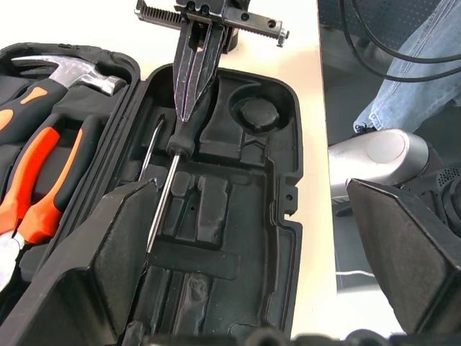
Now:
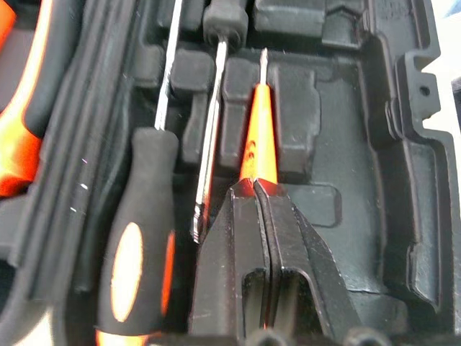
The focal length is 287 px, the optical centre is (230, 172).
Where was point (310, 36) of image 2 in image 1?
[232, 158]
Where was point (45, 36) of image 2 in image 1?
[74, 155]
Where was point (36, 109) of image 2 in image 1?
[62, 196]
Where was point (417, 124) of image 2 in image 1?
[281, 217]
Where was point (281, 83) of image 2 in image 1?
[205, 187]
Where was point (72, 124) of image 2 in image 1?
[80, 205]
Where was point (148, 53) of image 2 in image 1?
[131, 165]
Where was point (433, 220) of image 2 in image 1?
[285, 277]
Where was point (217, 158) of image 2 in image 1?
[162, 230]
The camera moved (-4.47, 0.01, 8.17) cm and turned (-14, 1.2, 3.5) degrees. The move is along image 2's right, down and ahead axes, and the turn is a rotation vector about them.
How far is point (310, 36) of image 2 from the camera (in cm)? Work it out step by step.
Match in image 1: (232, 158)
Lens distortion: small
Without the rotation = (232, 158) rotated by (14, -1.2, -3.5) degrees = (223, 86)
Parallax in x = 223 - 310 = -87 px
Pixels from centre = 223 - 230 = -7 px
Depth = (focal length * move right - pixels from centre * move ahead) / parallax = (287 * (-4.47) - (-7) * 8.17) / (-87) = (-1282.89 - (-57.19)) / (-87) = -1225.7 / (-87) = 14.1 cm
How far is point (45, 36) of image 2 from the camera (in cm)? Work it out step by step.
Match in image 1: (74, 155)
Lens distortion: small
Without the rotation = (74, 155) rotated by (14, -1.2, -3.5) degrees = (56, 92)
Parallax in y = 92 - 36 = 56 px
Pixels from centre = 92 - 172 = -80 px
Depth = (focal length * move down - pixels from centre * move ahead) / parallax = (287 * 0.01 - (-80) * 8.17) / 56 = (2.87 - (-653.6)) / 56 = 656.47 / 56 = 11.7 cm
